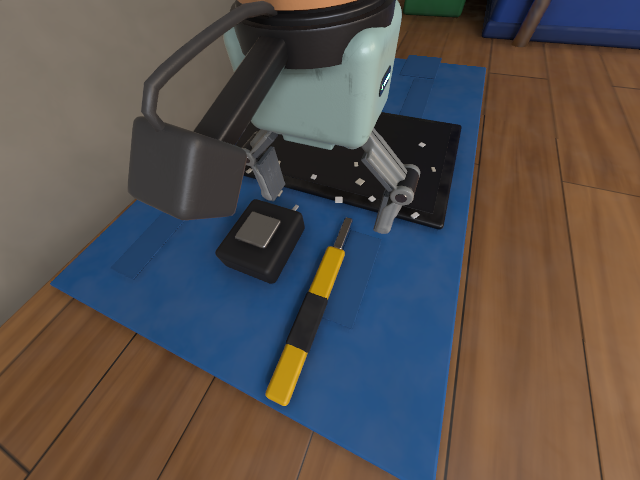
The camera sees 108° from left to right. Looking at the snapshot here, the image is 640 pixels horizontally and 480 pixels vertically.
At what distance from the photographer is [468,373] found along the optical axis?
0.265m

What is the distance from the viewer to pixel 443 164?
40.8 cm

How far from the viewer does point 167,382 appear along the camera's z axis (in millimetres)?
279

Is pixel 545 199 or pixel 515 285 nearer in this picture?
pixel 515 285

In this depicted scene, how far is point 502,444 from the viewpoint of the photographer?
0.232 meters

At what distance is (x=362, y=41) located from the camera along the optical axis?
84mm

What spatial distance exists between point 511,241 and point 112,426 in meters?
0.566

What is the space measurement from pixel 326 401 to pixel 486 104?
2.219ft

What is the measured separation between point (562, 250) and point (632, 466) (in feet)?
0.777

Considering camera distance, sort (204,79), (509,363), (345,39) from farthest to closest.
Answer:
1. (204,79)
2. (509,363)
3. (345,39)

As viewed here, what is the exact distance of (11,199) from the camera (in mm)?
846

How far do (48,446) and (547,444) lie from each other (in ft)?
1.716

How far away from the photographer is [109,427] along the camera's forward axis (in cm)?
25.9

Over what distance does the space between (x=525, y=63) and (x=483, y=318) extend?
0.740 m

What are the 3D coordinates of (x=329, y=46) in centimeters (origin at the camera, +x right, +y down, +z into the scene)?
(0.3, -7.1, 8.5)

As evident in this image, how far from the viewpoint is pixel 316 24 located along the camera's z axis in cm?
8.1

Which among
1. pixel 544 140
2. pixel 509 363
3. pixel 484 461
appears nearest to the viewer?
pixel 484 461

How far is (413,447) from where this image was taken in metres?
0.229

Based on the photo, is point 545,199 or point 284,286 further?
point 545,199

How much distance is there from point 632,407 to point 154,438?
1.657 feet

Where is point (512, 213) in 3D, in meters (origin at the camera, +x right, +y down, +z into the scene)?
(0.310, -0.043, 0.374)

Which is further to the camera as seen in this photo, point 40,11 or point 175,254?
point 40,11

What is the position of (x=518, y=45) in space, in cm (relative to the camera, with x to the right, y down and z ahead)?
(57.1, -55.9, 66.7)
